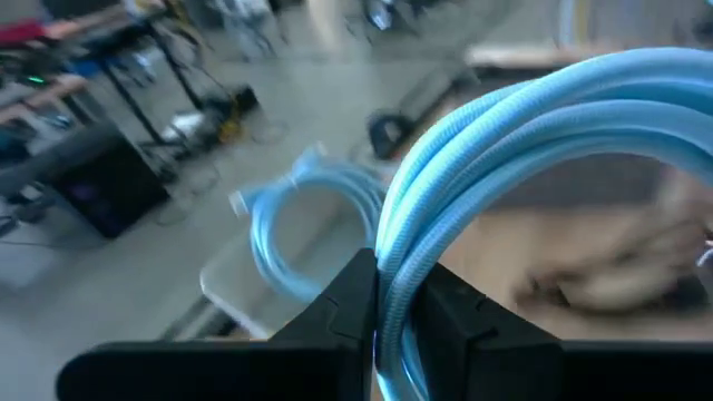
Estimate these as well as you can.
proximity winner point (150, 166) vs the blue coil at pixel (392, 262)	The blue coil at pixel (392, 262).
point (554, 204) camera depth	36 cm.
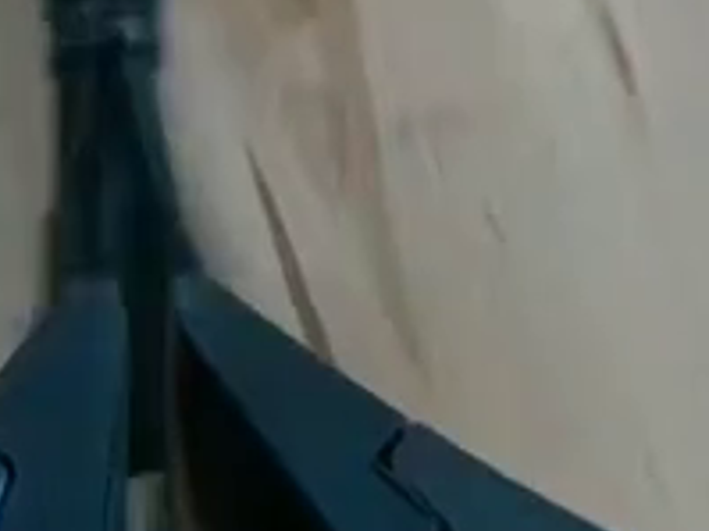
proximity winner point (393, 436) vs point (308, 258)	Point (393, 436).
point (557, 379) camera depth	18 cm.
